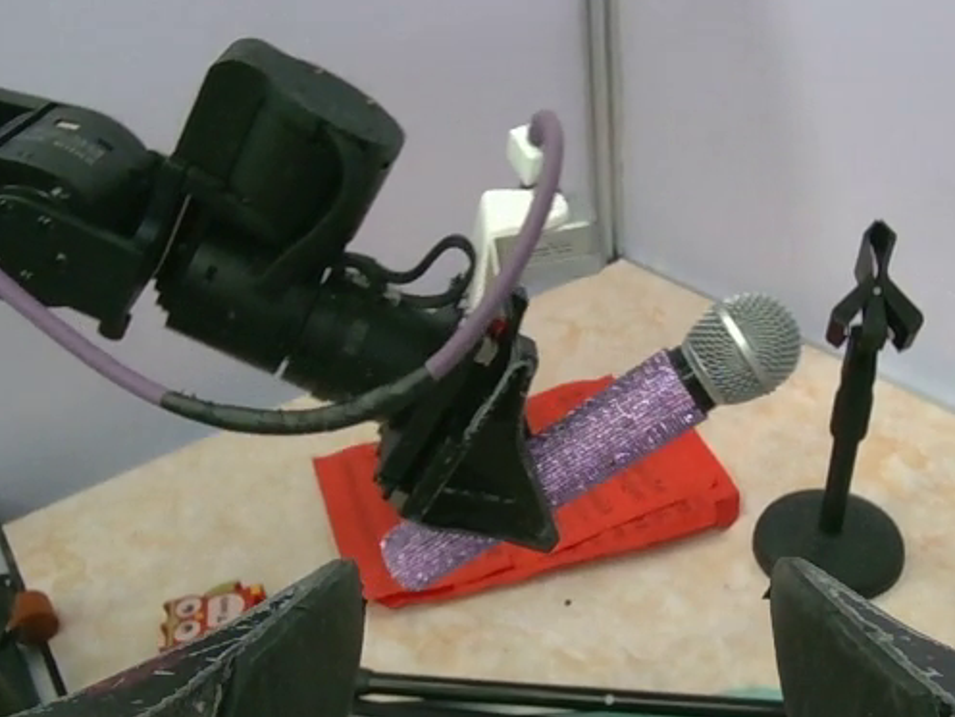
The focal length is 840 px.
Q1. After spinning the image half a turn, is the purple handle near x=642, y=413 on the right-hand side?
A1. no

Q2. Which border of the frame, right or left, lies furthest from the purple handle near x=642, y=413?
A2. left

